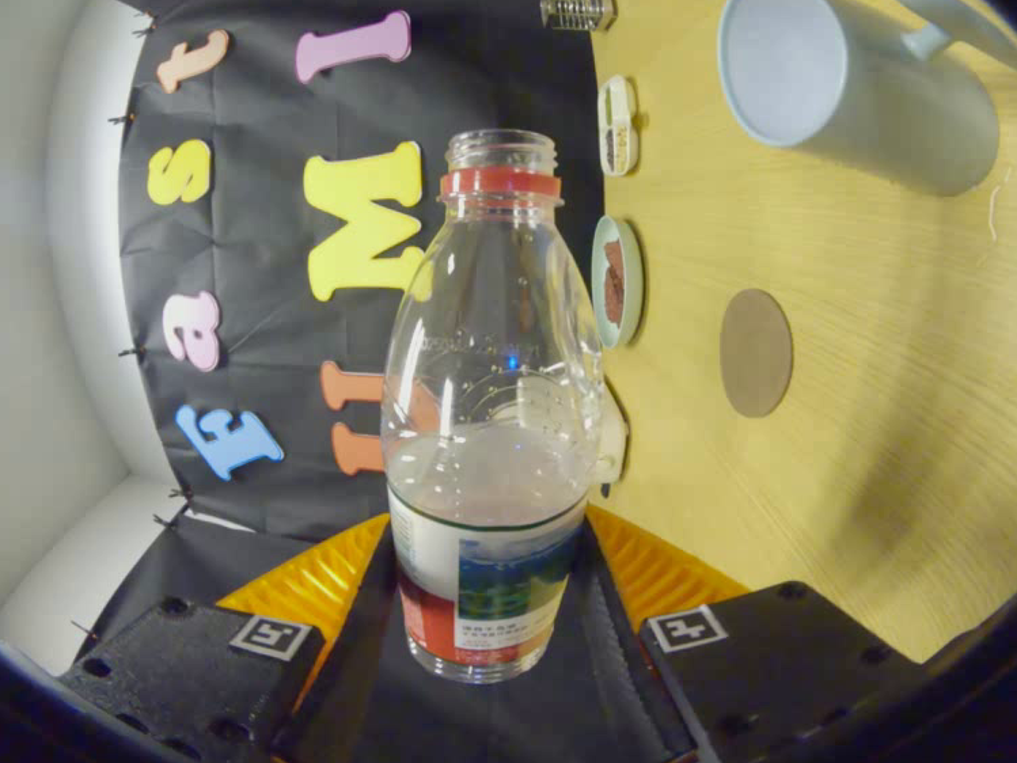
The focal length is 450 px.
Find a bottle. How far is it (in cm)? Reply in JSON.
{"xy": [493, 391], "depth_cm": 9.5}
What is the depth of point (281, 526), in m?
1.117
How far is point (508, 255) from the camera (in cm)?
9.7
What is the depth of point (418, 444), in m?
0.100
